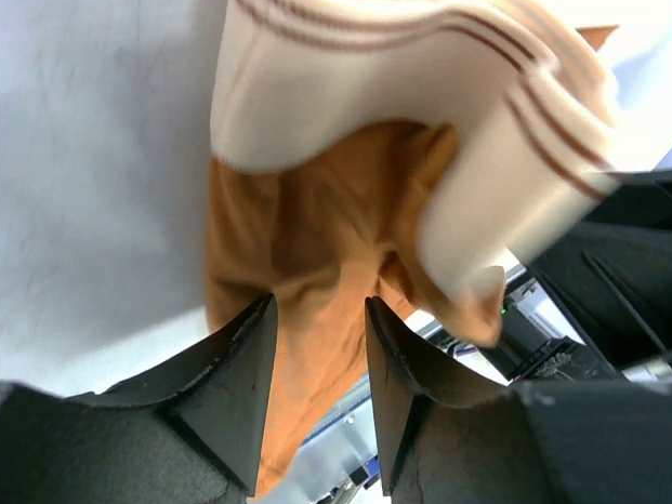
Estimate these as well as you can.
Is it pixel column 54, row 362 or pixel column 527, row 113 that's farther from the camera?
[a] pixel column 54, row 362 [b] pixel column 527, row 113
Answer: [a]
Is it pixel column 458, row 208 or pixel column 265, row 129 that's farther from the camera?
[a] pixel column 458, row 208 [b] pixel column 265, row 129
Answer: [a]
Check: pixel column 10, row 365 nearer than 20 centimetres to camera?
[a] No [b] Yes
Answer: [b]
Need depth of pixel column 83, row 266 from the camera.
[a] 3.3 centimetres [b] 5.9 centimetres [c] 10.4 centimetres [d] 1.9 centimetres
Answer: [c]
So how far is pixel column 465, row 134 from pixel column 83, row 266?
[a] 10.3 centimetres [b] 22.5 centimetres
Answer: [a]
Say the depth of pixel column 465, row 134.
[a] 7.0 centimetres [b] 11.3 centimetres
Answer: [b]
